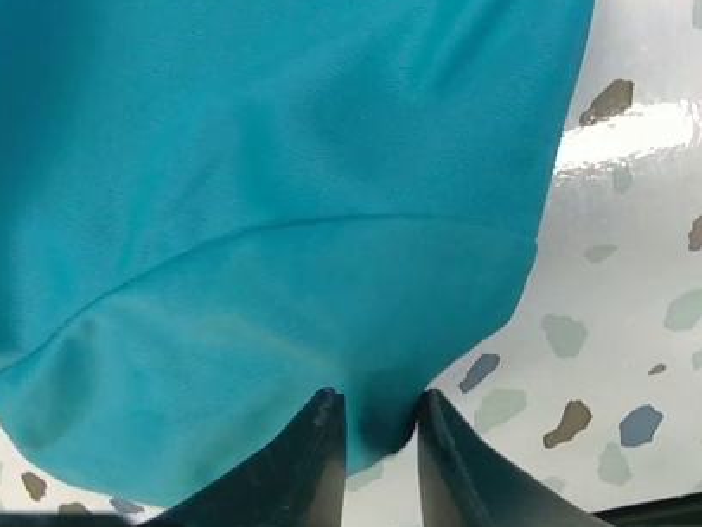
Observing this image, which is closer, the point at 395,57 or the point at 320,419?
the point at 320,419

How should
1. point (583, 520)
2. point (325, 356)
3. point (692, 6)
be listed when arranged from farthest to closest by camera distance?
point (325, 356) > point (692, 6) > point (583, 520)

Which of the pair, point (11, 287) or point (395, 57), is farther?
point (11, 287)

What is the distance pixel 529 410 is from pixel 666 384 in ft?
0.136

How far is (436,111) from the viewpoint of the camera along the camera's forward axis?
0.570 ft

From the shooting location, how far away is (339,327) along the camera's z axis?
193 mm

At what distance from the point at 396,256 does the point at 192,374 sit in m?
0.072

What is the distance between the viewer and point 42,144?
0.191m

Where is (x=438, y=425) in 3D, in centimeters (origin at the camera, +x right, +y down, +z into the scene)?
(1.6, 2.9, 11.8)

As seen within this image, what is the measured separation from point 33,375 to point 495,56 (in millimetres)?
164

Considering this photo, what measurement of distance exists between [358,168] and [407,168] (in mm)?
13

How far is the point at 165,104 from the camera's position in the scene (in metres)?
0.185

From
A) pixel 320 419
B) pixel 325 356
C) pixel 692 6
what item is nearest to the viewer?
pixel 320 419

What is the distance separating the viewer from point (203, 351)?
0.202 metres

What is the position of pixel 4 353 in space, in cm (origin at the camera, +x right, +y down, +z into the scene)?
(-10.6, 2.8, 21.2)

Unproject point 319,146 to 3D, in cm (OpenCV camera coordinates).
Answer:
(-0.8, -3.0, 18.1)

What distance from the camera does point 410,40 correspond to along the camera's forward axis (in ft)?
0.556

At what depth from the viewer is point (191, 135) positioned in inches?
7.29

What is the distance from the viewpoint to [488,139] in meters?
0.174

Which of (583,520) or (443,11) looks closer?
(583,520)

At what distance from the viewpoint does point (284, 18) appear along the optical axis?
0.173m

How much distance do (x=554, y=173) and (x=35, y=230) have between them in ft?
0.480

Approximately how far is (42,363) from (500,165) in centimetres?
14.8
